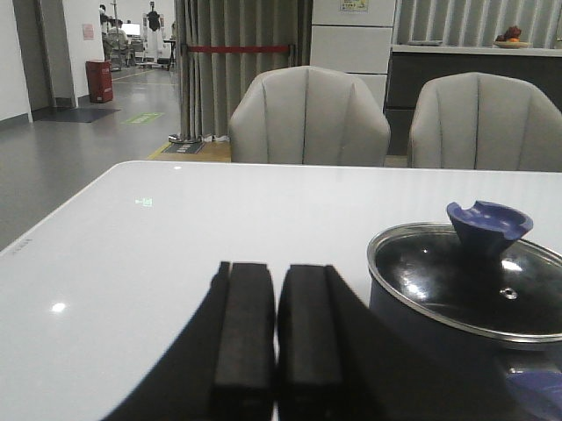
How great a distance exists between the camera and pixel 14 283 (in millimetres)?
470

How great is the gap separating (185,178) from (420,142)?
2.375 ft

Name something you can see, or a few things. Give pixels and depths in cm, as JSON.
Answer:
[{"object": "pot", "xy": [439, 330], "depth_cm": 28.7}]

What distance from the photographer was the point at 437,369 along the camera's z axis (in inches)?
3.22

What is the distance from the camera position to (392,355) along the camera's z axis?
83mm

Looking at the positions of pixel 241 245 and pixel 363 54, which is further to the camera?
pixel 363 54

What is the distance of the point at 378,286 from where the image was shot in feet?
1.081

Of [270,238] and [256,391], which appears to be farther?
[270,238]

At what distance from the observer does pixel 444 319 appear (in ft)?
0.935

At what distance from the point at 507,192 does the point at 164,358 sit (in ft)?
2.720

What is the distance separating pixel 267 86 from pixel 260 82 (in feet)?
0.091

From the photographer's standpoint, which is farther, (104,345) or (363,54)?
(363,54)

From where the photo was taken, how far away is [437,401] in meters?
0.072

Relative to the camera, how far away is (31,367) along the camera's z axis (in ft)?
1.175

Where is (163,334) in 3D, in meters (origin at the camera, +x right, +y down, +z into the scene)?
(-0.109, 0.133, 0.399)

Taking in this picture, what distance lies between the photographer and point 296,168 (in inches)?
35.03

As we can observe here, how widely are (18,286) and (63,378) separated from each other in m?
0.165

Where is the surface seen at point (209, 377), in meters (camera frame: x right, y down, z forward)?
(-0.013, 0.033, 0.076)
